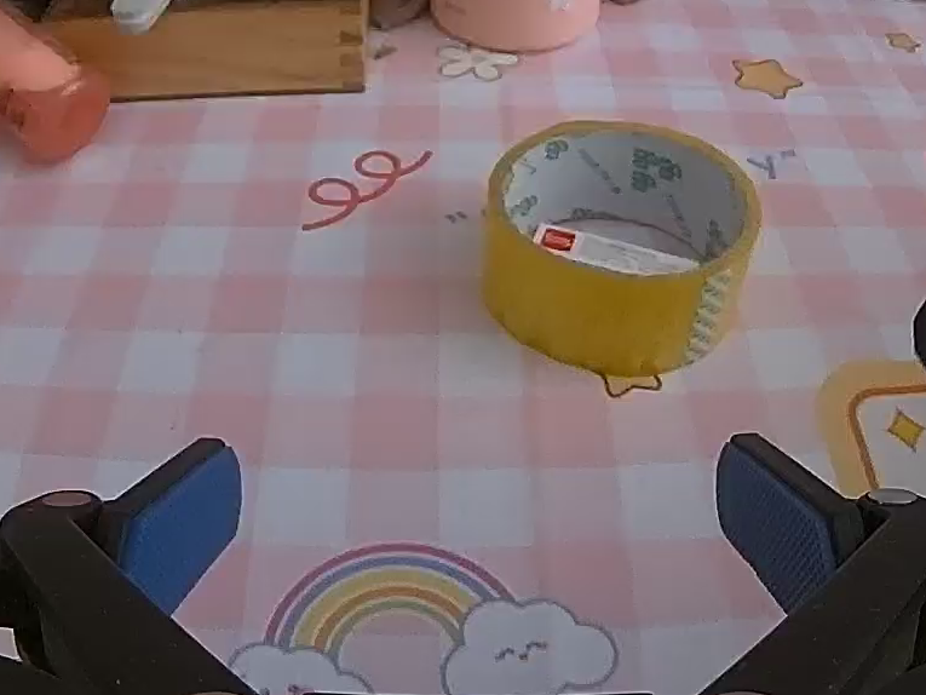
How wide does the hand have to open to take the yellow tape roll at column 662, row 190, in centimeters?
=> It measures about 8.1 cm.
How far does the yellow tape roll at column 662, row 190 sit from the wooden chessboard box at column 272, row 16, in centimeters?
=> Around 17.8 cm.
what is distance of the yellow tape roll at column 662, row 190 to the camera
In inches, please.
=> About 12.7 in.
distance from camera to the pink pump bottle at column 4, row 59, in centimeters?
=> Around 33.0 cm.
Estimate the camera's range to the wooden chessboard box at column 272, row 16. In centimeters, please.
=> Maybe 36.9 cm.
